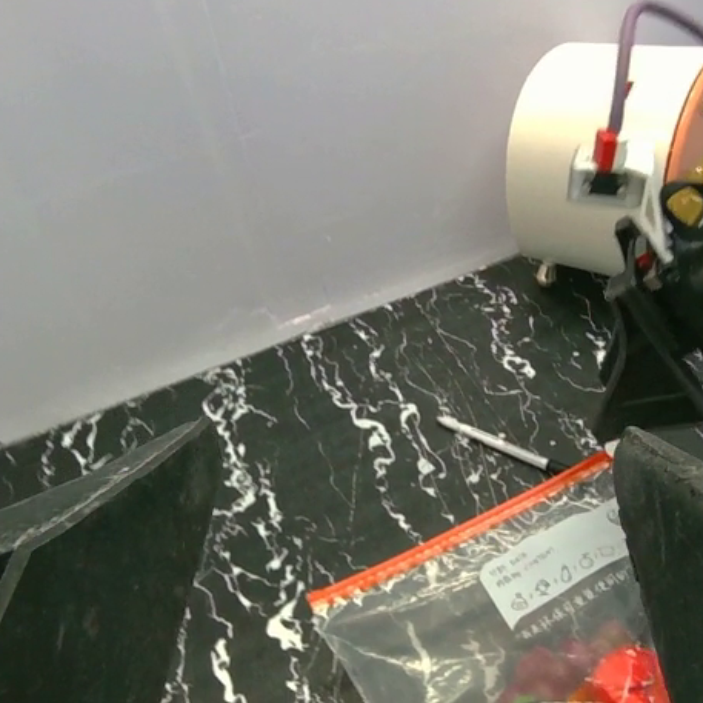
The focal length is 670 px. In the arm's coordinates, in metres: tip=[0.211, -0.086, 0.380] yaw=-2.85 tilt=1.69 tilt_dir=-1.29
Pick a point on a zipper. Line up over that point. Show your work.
Zipper: pixel (460, 539)
Where the gripper would land: below the picture
Error right in the picture ≈ -0.007 m
Error up in the picture ≈ 0.187 m
Picture right, in the arm's axes = (cos(yaw), sin(yaw)) = (cos(-2.85), sin(-2.85)) = (-0.958, -0.287)
Picture up, in the arm's axes = (-sin(yaw), cos(yaw)) = (0.287, -0.958)
Move = error right · picture right + error up · picture up = -0.007 · (-0.958, -0.287) + 0.187 · (0.287, -0.958) = (0.060, -0.177) m
Target = tip + move = (0.211, -0.086) + (0.060, -0.177) = (0.271, -0.263) m
Length of the move = √(0.060² + (-0.177)²) = 0.187 m
Lined up already (within 0.02 m)? 0.187 ≥ 0.02, so no
